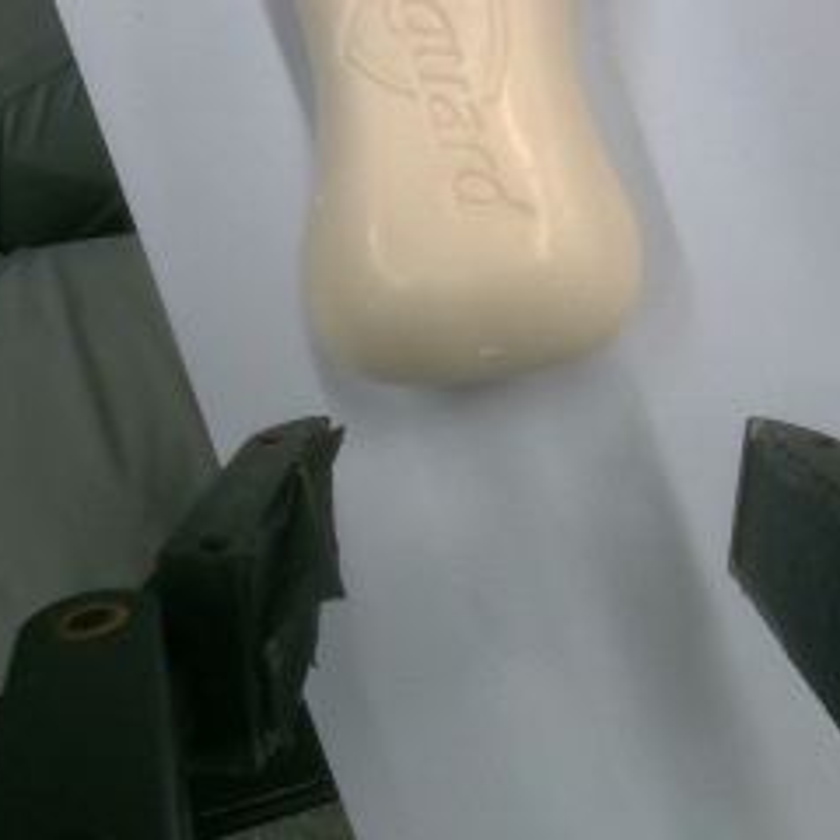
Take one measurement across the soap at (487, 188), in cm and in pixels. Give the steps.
True span: about 4.2 cm
Endpoints: (316, 194), (617, 184)
Span in pixels = sqrt((617 - 316)^2 + (194 - 184)^2) = 301 px
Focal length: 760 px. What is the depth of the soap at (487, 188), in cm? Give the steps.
Depth = focal length * true span / span in pixels = 760 * 4.2 / 301 = 10.6 cm
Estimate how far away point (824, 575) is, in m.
0.08
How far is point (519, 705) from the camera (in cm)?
14.0
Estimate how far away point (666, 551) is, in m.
0.14
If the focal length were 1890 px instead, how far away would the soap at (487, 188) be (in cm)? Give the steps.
Depth = focal length * true span / span in pixels = 1890 * 4.2 / 301 = 26.4 cm
